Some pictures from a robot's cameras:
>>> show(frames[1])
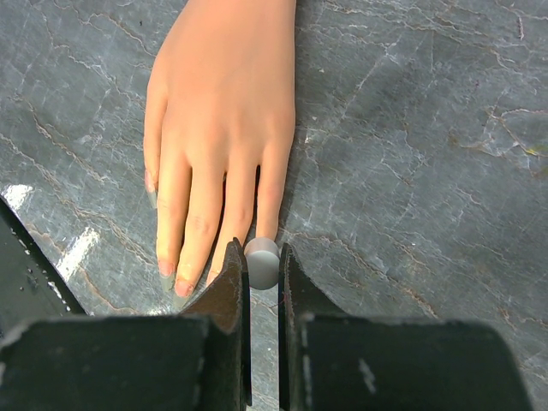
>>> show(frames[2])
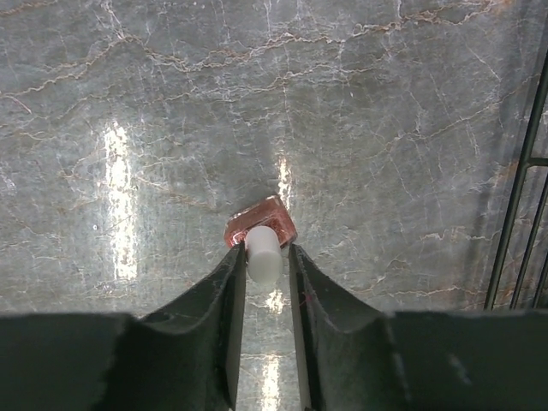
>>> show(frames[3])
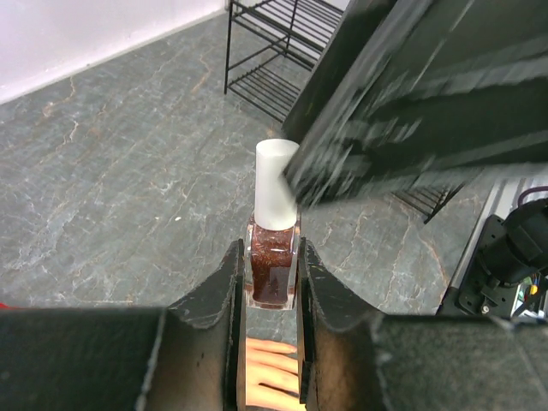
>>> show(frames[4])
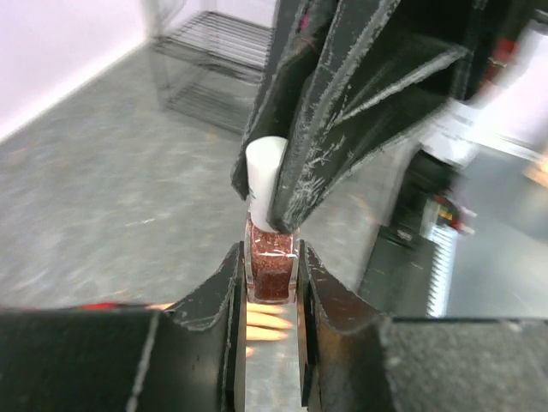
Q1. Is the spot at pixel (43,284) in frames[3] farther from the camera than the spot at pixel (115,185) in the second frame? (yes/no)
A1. yes

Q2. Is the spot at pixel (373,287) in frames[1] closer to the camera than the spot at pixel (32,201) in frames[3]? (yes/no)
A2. yes

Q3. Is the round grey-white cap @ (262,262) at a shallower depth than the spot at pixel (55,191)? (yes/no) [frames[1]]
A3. yes

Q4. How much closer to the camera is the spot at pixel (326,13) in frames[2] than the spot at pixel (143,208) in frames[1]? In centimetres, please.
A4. 4.0 cm

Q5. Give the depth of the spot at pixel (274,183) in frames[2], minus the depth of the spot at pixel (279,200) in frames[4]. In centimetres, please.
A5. 9.0 cm

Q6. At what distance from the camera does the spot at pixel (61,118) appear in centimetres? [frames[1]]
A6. 23.6 cm

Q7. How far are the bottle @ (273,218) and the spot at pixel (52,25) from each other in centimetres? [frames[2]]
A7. 14.5 cm

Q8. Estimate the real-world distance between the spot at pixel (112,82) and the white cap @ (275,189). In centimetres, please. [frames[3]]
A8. 60.7 cm

